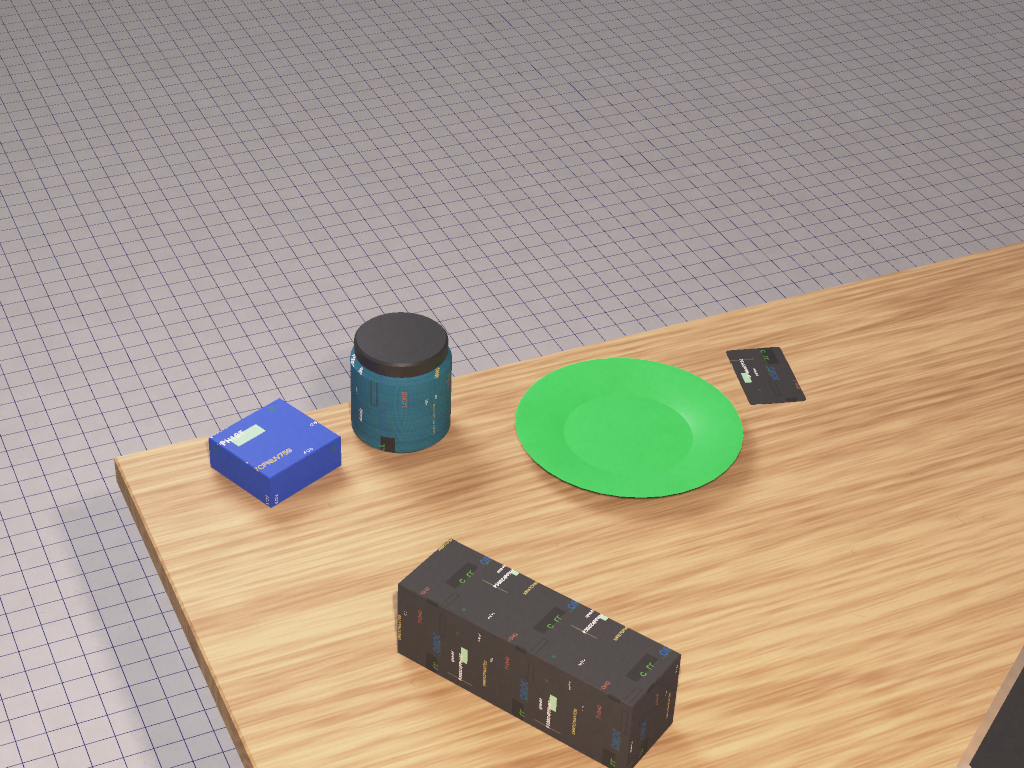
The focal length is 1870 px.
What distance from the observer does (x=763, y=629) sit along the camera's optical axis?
4.815ft

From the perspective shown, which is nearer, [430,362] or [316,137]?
[430,362]

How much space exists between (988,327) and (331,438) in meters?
0.669

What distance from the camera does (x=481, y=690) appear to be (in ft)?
4.562

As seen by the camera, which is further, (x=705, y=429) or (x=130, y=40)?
(x=130, y=40)

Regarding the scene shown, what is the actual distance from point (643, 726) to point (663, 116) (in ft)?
9.308

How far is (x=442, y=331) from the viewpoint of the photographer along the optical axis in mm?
1611

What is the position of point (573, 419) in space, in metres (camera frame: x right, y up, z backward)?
(0.055, -0.032, -1.671)

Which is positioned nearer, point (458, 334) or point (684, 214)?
point (458, 334)

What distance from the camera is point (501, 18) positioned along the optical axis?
14.424 feet

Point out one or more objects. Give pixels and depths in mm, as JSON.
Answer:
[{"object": "box", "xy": [538, 655], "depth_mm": 1333}, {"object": "card", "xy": [765, 376], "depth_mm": 1740}]

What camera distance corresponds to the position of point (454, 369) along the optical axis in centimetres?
325.7

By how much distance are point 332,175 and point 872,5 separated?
1.534 m

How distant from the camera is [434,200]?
3715 millimetres

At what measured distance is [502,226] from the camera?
3646 millimetres

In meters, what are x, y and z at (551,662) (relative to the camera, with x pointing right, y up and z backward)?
(0.028, -0.198, -1.328)

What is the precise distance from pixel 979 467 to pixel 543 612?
1.592 ft

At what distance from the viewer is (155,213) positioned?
3636 millimetres
